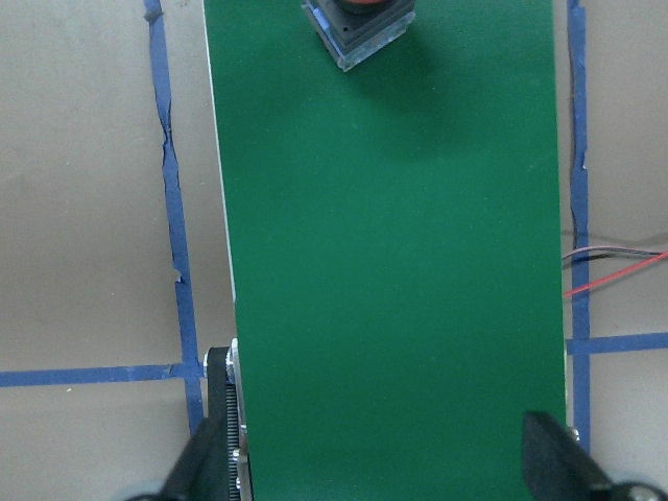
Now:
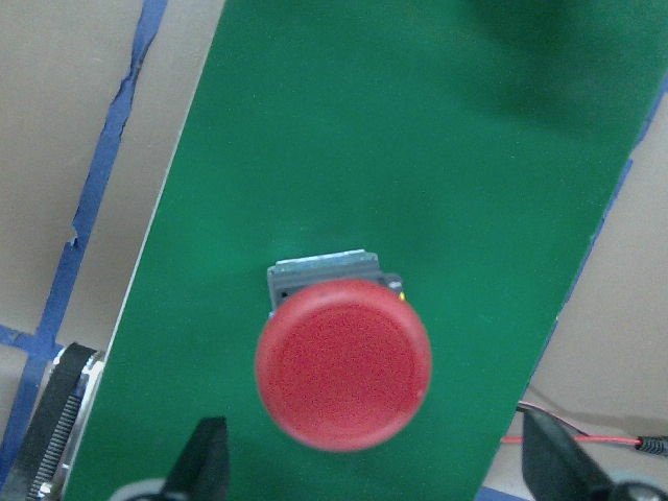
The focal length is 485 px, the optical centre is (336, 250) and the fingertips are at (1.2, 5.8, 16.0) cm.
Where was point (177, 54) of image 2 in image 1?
[192, 107]
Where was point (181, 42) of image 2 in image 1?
[190, 97]
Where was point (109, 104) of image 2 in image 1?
[161, 167]
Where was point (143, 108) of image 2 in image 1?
[185, 157]
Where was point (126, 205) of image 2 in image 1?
[206, 236]
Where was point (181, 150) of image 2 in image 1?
[225, 173]
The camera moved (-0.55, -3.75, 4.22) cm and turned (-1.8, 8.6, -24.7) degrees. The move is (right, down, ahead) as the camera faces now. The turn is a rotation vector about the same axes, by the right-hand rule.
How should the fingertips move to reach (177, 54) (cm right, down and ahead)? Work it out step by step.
Same point in image 1: (192, 107)
Lens distortion: small
Corrected for the turn = (192, 107) rotated by (1.8, -8.6, 24.7) degrees = (191, 17)
Disparity in y = 17 - 54 = -37 px
Pixels from centre = 17 - 250 = -233 px
Depth = (focal length * move down - pixels from centre * move ahead) / disparity = (485 * (-3.75) - (-233) * 4.22) / (-37) = (-1818.75 - (-983.26)) / (-37) = -835.49 / (-37) = 22.6 cm
Right of the camera = (x - centre x) * depth / focal length = (177 - 336) * 22.6 / 485 = -7.4 cm
Down from the camera = (y - centre y) * depth / focal length = (54 - 250) * 22.6 / 485 = -9.1 cm
From the fingertips = (right, down, depth) - fingertips = (-7.4, -9.1, 22.6) - (1.2, 5.8, 16.0) = (-8.6, -14.9, 6.6) cm
Is that point where the fingertips would close? no
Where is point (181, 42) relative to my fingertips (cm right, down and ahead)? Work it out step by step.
Same point in image 1: (190, 97)
Lens distortion: small
Corrected for the turn = (190, 97) rotated by (1.8, -8.6, 24.7) degrees = (194, 7)
Disparity in y = 7 - 42 = -35 px
Pixels from centre = 7 - 250 = -243 px
Depth = (focal length * move down - pixels from centre * move ahead) / disparity = (485 * (-3.75) - (-243) * 4.22) / (-35) = (-1818.75 - (-1025.46)) / (-35) = -793.29 / (-35) = 22.7 cm
Right of the camera = (x - centre x) * depth / focal length = (181 - 336) * 22.7 / 485 = -7.3 cm
Down from the camera = (y - centre y) * depth / focal length = (42 - 250) * 22.7 / 485 = -9.7 cm
From the fingertips = (right, down, depth) - fingertips = (-7.3, -9.7, 22.7) - (1.2, 5.8, 16.0) = (-8.5, -15.5, 6.7) cm
Is that point where the fingertips would close? no
